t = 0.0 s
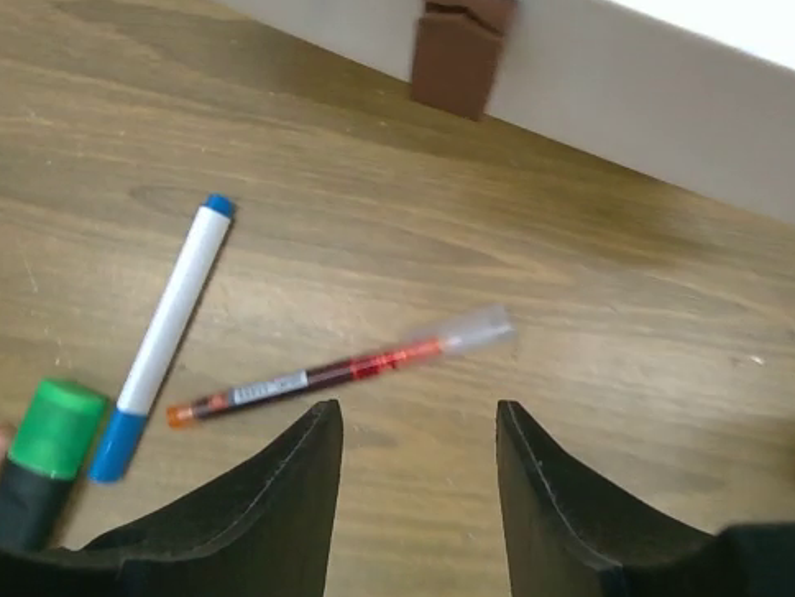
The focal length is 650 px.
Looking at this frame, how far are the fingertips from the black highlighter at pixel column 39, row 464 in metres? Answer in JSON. {"value_m": 0.181}
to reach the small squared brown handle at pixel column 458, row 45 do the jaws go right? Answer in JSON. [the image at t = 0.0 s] {"value": true}
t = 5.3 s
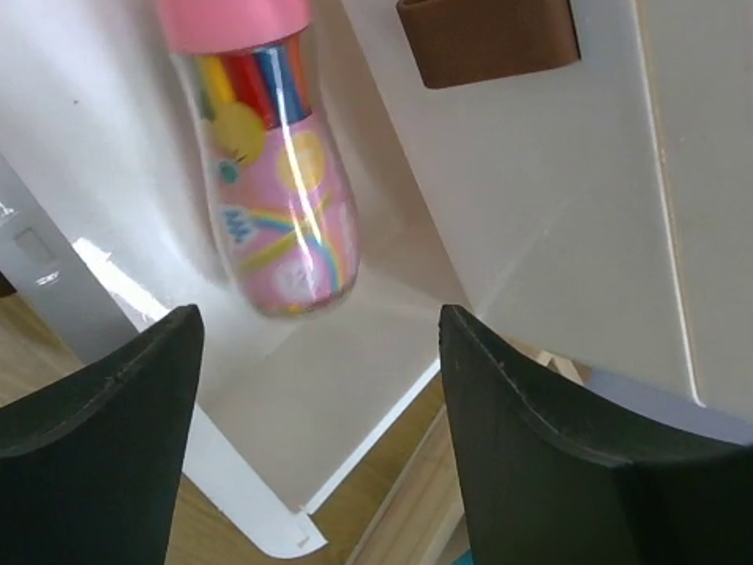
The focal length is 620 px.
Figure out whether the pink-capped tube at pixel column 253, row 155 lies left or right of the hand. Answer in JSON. {"value": "left"}
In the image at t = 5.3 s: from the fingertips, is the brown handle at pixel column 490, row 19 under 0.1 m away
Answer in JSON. {"value": true}
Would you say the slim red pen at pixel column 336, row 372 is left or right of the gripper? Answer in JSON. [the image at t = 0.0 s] {"value": "left"}
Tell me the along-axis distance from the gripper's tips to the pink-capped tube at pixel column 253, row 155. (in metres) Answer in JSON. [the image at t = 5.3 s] {"value_m": 0.057}
